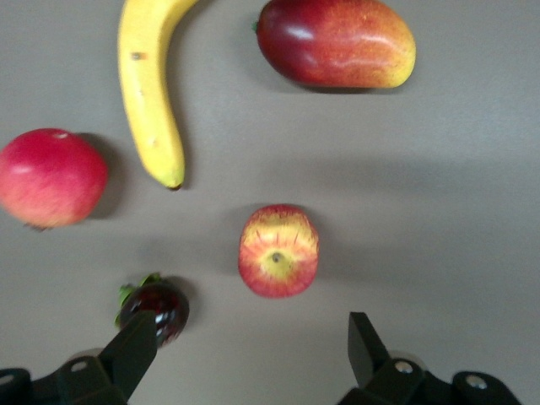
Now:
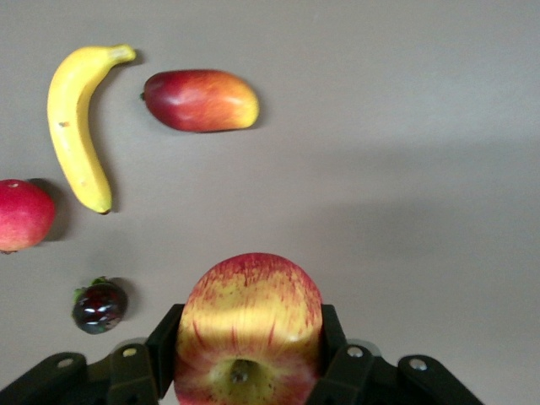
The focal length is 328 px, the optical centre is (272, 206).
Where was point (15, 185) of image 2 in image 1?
[63, 135]
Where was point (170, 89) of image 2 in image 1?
[305, 15]
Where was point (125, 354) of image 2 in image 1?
on the gripper
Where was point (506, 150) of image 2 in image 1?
out of view
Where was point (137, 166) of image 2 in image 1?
[224, 130]
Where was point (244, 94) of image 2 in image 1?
[406, 36]
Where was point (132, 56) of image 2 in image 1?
out of view
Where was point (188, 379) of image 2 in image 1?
moved
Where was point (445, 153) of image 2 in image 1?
out of view
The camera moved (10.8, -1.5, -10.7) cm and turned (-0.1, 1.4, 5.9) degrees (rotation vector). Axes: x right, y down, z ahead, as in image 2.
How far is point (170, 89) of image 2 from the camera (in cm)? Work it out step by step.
In image 1: (305, 15)
Lens distortion: small
Without the rotation = (305, 15) rotated by (0.1, -1.4, -5.9) degrees = (277, 13)
Shift in x = 277 - 170 = 107 px
Pixels from centre = 277 - 272 = 5 px
Depth = (focal length · move right - pixels from centre · move ahead) / shift = (328 · 10.8 - 5 · (-10.7)) / 107 = (3542.4 - (-53.5)) / 107 = 3595.9 / 107 = 33.6 cm
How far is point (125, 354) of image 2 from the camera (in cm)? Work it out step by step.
In image 1: it moves with the camera, so can't triangulate
Estimated depth ≈ 11.0 cm
